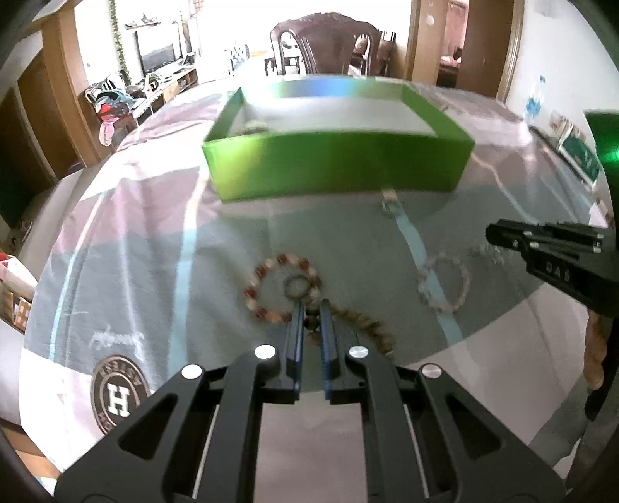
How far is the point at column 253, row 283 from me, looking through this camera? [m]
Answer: 0.183 metres
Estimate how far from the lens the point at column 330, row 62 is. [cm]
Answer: 77.2 centimetres
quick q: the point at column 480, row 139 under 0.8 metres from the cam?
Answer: yes
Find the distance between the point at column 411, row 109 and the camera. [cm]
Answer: 31.7 centimetres
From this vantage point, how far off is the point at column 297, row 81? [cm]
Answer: 30.7 centimetres
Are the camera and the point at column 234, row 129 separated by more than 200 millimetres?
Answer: yes
